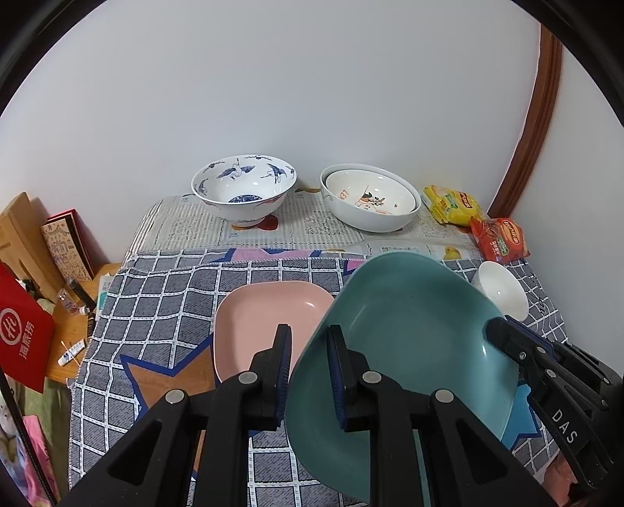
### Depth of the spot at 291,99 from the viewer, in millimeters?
Maybe 369 mm.

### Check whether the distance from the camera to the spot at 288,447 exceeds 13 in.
no

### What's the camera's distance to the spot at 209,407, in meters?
0.069 m or so.

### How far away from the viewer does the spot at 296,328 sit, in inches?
Close to 10.9 in.

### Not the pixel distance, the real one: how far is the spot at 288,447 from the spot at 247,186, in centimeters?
Best guess: 44.2 cm.

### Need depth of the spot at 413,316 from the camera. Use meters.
0.146 m or so.

